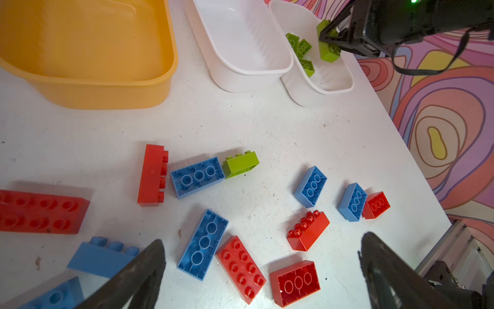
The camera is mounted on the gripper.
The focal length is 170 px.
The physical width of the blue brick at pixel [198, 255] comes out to three centimetres.
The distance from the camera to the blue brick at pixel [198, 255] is twenty centimetres.
